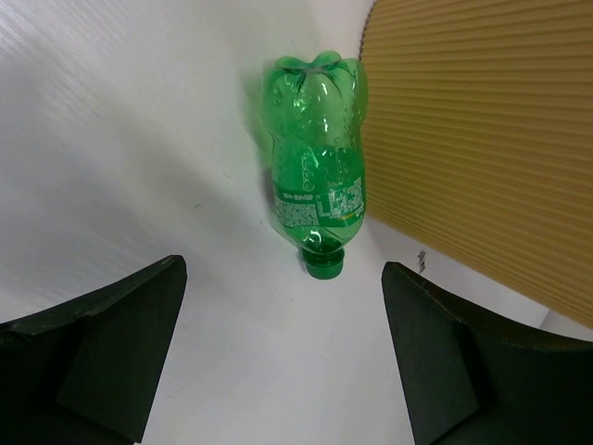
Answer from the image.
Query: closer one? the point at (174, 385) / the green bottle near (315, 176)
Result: The green bottle near (315, 176)
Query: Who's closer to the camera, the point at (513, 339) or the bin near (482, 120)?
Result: The point at (513, 339)
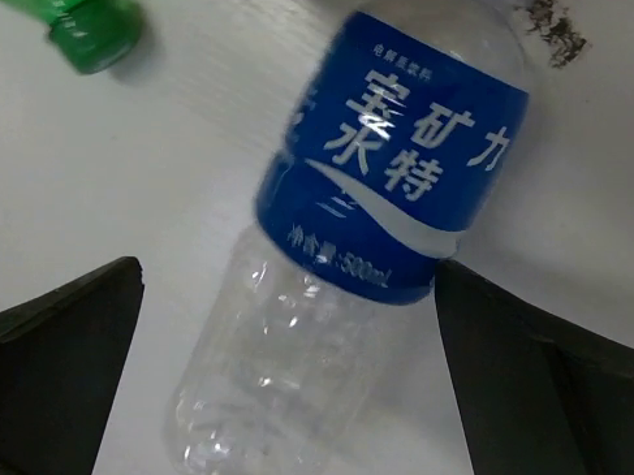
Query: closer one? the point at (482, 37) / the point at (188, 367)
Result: The point at (482, 37)
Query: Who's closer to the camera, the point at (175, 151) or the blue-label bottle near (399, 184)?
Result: The blue-label bottle near (399, 184)
